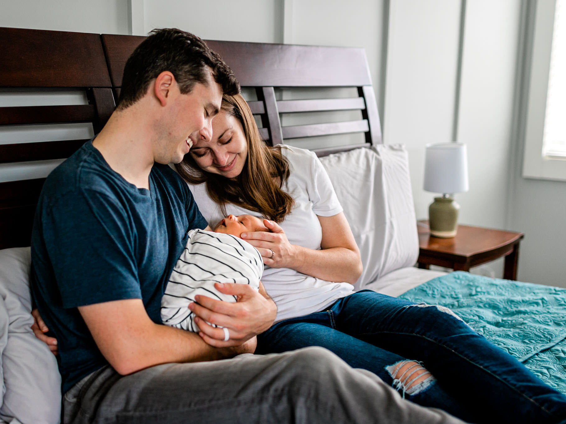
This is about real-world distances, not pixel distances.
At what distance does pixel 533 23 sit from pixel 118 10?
271 centimetres

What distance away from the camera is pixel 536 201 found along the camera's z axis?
11.0ft

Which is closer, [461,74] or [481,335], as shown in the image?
[481,335]

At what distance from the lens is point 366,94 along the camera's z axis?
2334 millimetres

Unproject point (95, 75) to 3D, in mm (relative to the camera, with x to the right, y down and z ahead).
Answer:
(-527, -385, 1441)

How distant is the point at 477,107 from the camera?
3.15 m

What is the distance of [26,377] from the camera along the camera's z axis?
1.05 m

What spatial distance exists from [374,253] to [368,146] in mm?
514

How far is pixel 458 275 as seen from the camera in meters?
2.04

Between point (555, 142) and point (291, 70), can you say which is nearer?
point (291, 70)

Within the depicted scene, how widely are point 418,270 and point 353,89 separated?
90 cm

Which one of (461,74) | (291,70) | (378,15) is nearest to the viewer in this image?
(291,70)

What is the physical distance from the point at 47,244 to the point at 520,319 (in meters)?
1.38

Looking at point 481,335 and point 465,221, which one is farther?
point 465,221

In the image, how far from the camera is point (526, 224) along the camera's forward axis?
341cm

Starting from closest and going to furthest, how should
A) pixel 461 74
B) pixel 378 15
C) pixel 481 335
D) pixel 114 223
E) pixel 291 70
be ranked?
pixel 114 223 < pixel 481 335 < pixel 291 70 < pixel 378 15 < pixel 461 74

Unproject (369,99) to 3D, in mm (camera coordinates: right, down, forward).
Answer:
(395, -514, 2343)

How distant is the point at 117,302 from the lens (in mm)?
966

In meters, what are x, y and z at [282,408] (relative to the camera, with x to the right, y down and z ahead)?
(0.00, 0.35, 0.92)

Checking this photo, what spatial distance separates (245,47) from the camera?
1815mm

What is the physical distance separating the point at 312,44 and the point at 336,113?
1.09ft

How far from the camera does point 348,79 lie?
222 centimetres

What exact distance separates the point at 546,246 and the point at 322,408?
9.58ft
